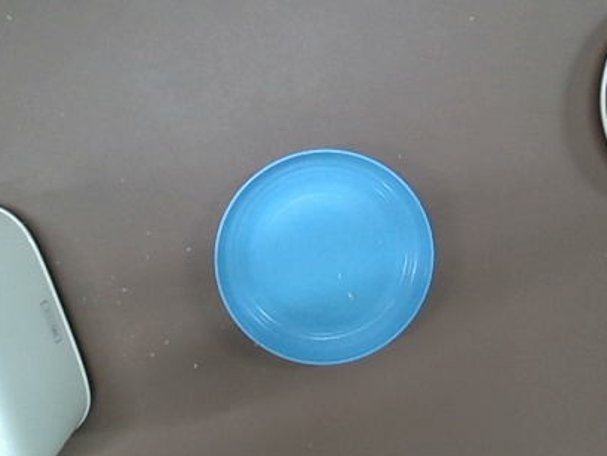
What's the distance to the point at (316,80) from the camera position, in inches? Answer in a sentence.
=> The point at (316,80) has a depth from the camera of 20.5 in.
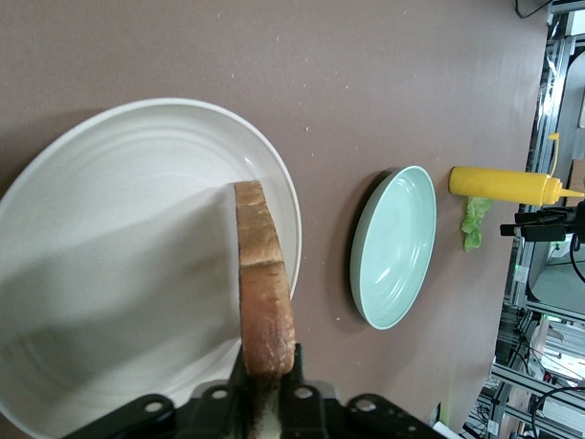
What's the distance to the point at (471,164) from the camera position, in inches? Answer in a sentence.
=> The point at (471,164) has a depth from the camera of 27.3 in.
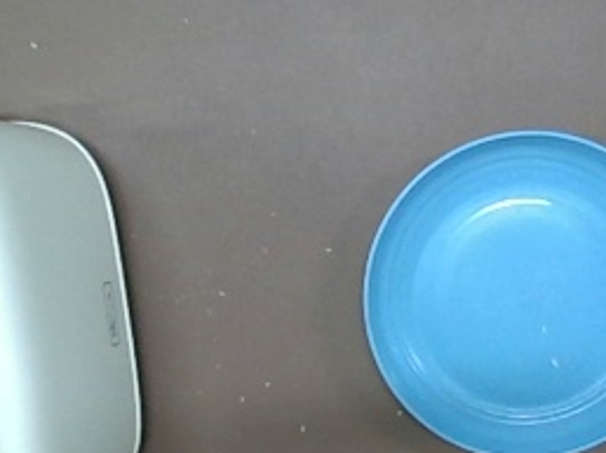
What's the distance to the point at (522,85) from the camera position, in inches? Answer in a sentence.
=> The point at (522,85) has a depth from the camera of 21.8 in.
